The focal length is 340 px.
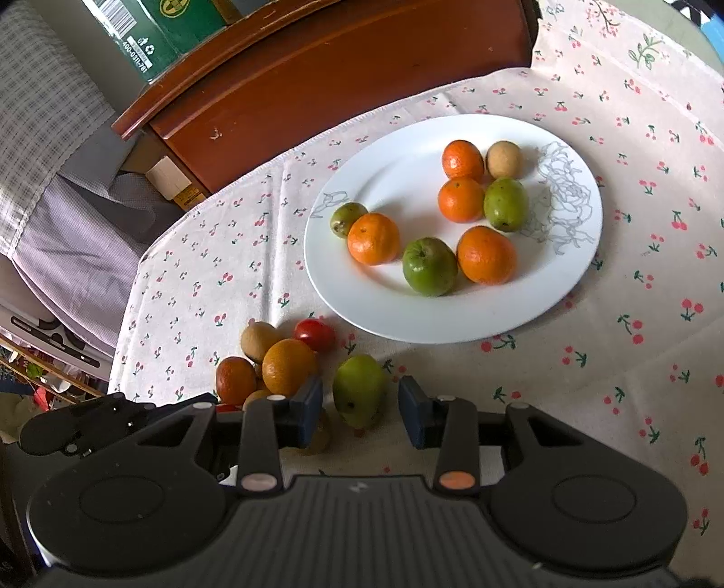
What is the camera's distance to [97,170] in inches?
16.09

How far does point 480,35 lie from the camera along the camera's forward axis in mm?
247

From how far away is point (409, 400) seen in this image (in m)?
0.111

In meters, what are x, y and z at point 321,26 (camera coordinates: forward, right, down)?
(0.235, -0.035, -0.261)

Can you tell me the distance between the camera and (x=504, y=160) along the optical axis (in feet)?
0.613

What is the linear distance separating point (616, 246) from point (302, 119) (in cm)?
31.8

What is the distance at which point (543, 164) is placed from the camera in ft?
0.625

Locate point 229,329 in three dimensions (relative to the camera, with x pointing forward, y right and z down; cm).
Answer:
(24.9, -10.1, 1.9)

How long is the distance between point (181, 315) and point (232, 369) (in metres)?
0.136

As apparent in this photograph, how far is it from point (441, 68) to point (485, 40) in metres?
0.061

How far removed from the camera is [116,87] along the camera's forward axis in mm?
486

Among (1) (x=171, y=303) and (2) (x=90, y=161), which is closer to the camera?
(1) (x=171, y=303)

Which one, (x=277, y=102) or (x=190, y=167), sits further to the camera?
(x=190, y=167)

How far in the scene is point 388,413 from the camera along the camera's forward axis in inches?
6.42

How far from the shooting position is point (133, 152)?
487 millimetres

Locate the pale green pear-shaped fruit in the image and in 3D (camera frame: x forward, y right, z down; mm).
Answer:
[358,390], at (137, 0, 36)

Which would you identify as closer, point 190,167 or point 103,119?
point 190,167

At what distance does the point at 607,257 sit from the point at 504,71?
0.245m

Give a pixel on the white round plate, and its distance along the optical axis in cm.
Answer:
(362,289), 20.0 cm
